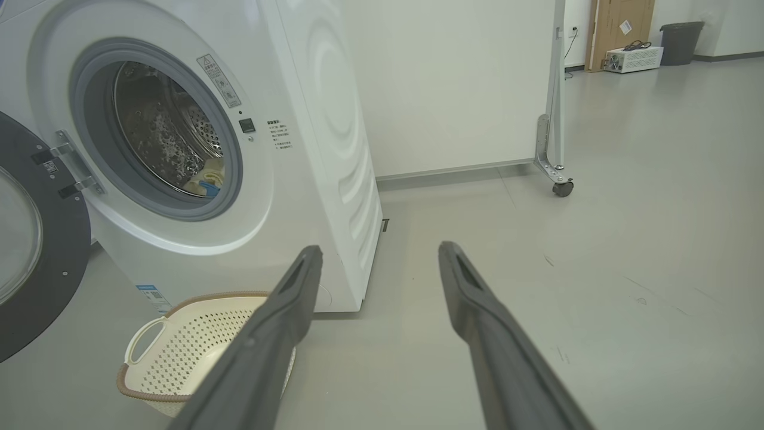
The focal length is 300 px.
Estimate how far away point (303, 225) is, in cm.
56.1
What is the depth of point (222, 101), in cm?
47.4
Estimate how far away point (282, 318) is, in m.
0.08
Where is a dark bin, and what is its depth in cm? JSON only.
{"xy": [679, 42], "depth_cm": 215.2}
